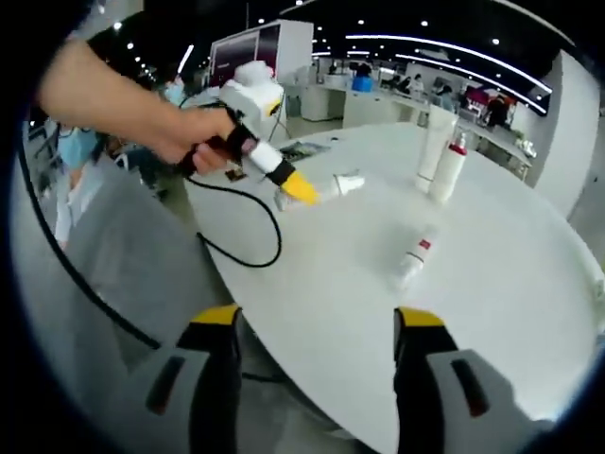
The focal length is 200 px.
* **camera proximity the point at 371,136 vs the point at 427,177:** the point at 427,177
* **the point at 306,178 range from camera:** 0.409 m
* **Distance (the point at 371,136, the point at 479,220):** 0.485 m
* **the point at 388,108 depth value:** 2.335 m
